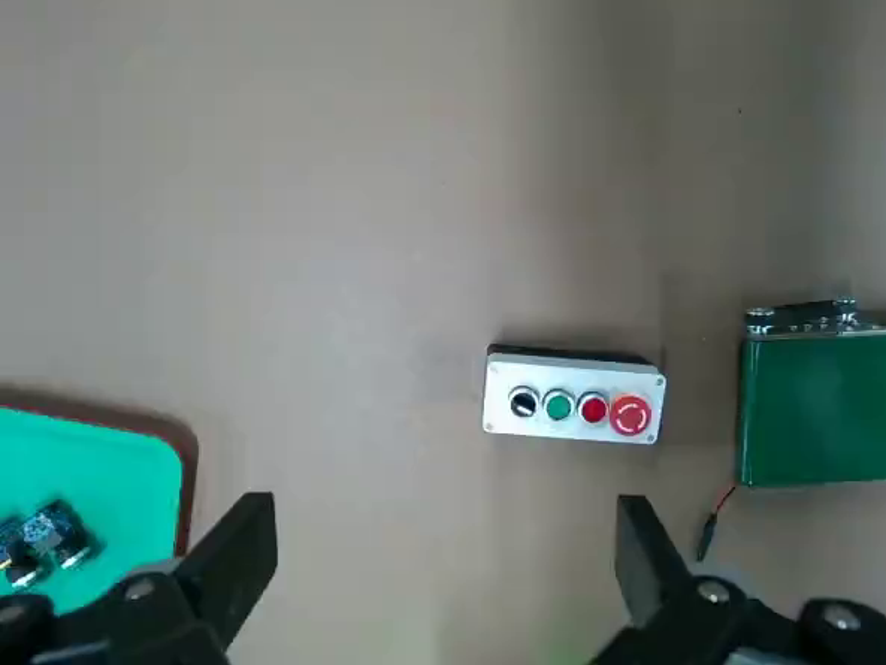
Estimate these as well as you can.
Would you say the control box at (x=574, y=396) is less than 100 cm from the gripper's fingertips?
yes
